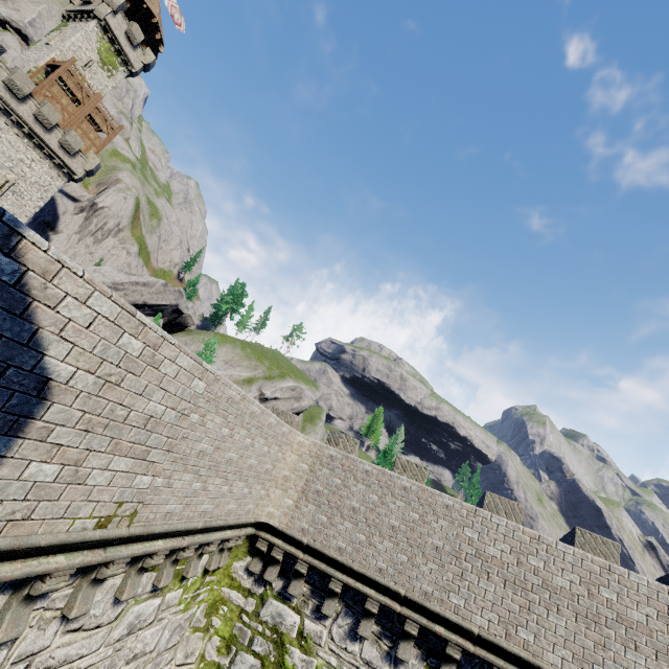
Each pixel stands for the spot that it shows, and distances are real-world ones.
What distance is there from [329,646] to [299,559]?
80.1 inches

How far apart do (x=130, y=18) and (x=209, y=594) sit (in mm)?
60420

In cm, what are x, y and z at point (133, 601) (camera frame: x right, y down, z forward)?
(-365, 484, 607)

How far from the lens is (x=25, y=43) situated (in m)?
60.7

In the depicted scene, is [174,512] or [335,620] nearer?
[174,512]

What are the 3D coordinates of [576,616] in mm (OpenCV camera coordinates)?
(5479, 6379, 7574)

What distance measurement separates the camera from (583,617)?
24.8 feet

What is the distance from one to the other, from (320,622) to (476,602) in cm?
395

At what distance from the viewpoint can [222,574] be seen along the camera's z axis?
29.6 feet

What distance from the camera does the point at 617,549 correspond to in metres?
11.3

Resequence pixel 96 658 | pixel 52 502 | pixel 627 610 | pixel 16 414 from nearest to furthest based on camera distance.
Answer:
pixel 16 414
pixel 52 502
pixel 96 658
pixel 627 610

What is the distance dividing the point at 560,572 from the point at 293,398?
47855mm

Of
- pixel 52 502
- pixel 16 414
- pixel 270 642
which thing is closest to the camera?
pixel 16 414

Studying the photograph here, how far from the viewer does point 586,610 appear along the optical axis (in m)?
7.59

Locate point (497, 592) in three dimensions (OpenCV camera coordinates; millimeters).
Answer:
(3880, 6150, 7984)

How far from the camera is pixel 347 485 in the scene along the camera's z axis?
31.4ft

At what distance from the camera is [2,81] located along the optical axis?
26.9m

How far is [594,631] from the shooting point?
24.3 ft

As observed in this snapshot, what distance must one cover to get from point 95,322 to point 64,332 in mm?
302

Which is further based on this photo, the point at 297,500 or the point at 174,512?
the point at 297,500

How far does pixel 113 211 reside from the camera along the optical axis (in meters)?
59.8

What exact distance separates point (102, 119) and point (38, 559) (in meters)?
45.4

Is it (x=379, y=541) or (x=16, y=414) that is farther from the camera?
(x=379, y=541)
